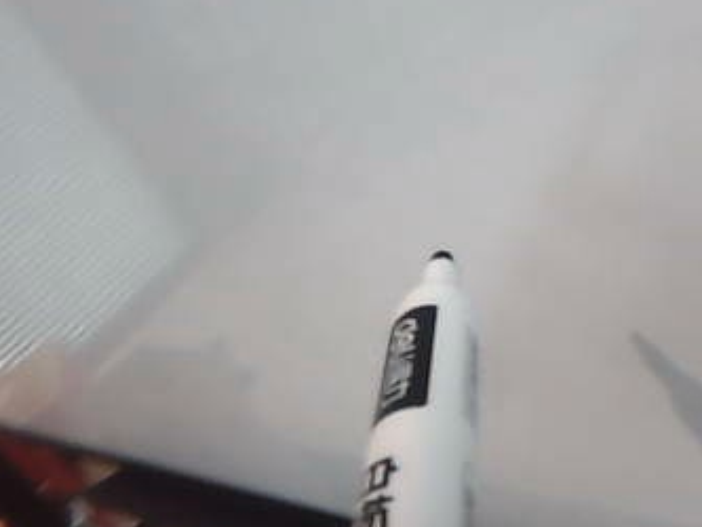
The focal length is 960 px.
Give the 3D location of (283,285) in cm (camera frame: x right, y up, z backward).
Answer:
(-2.7, -0.9, -40.2)

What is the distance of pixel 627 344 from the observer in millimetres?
273

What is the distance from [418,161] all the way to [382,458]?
171 mm

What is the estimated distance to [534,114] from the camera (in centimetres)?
23.7

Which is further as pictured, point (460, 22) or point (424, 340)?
point (460, 22)

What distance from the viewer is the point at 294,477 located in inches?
21.11

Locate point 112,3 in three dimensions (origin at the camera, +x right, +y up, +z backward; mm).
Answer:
(-82, 91, -349)

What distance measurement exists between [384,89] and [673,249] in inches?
3.73

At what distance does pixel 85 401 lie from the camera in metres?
0.679

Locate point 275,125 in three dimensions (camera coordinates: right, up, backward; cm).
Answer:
(-2.5, 4.7, -32.9)

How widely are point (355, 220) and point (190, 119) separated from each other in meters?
0.077

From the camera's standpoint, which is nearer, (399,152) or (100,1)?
(399,152)

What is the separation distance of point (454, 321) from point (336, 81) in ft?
0.493

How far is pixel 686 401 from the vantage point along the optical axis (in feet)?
0.892

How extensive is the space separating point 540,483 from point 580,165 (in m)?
0.173

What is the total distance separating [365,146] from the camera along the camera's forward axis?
300 mm

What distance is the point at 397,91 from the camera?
0.272 meters

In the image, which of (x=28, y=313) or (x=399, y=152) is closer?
(x=399, y=152)

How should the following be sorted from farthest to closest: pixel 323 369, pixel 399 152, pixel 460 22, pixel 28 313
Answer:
pixel 28 313 → pixel 323 369 → pixel 399 152 → pixel 460 22

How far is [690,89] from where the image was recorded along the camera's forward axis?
197 millimetres

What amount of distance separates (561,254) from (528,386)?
7.6cm

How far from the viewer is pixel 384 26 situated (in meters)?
0.257

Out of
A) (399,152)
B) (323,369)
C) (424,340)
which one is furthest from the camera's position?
(323,369)
